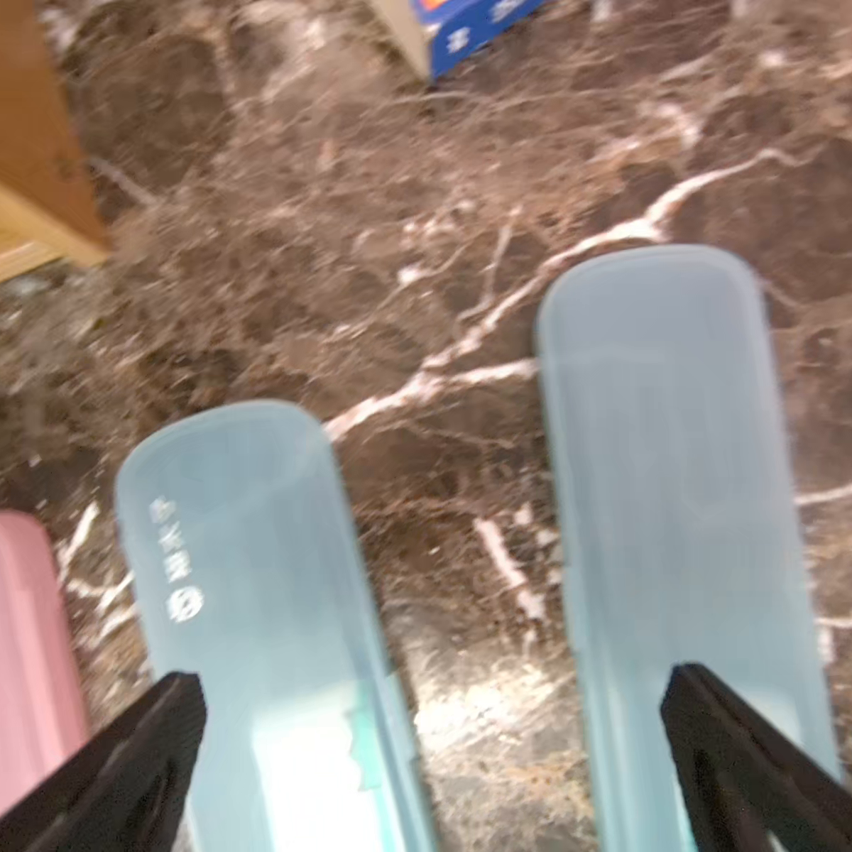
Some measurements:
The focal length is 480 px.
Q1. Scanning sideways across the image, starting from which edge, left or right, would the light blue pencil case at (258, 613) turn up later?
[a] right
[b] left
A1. a

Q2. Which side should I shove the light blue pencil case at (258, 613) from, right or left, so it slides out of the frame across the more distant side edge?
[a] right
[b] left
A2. b

